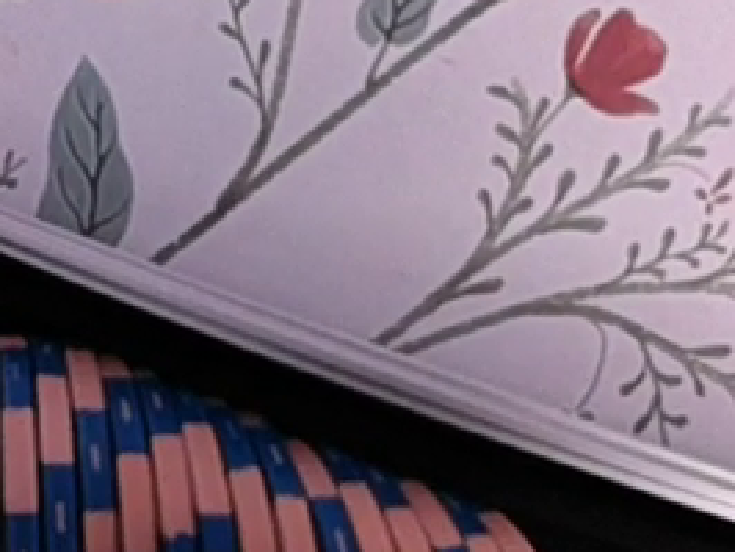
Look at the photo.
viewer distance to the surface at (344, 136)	126mm
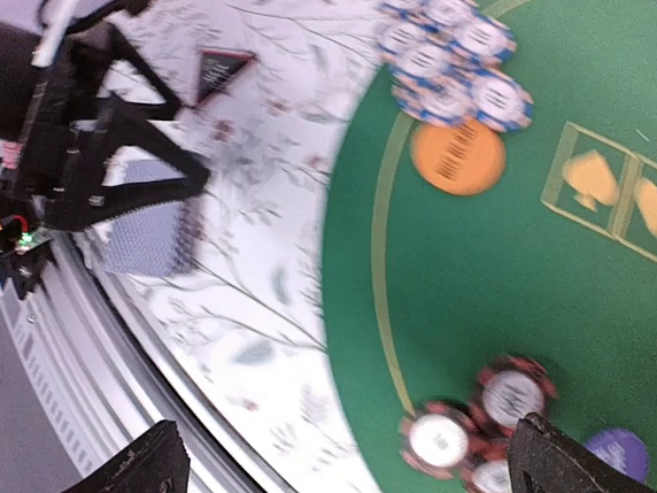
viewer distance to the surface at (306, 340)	219mm
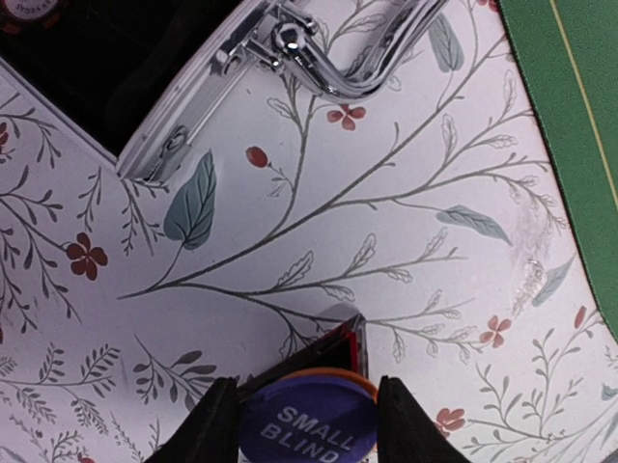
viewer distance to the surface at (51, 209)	104mm
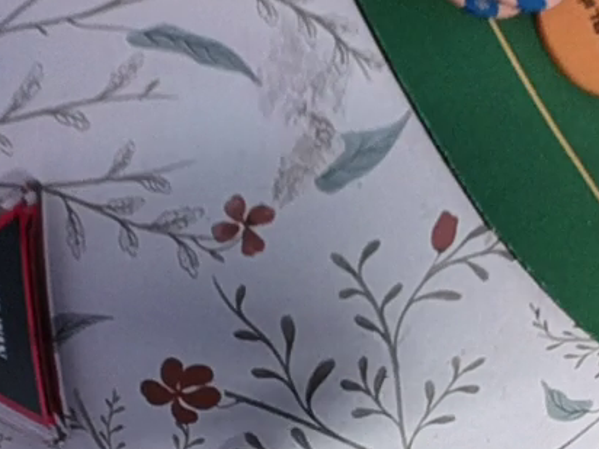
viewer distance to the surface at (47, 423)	112mm
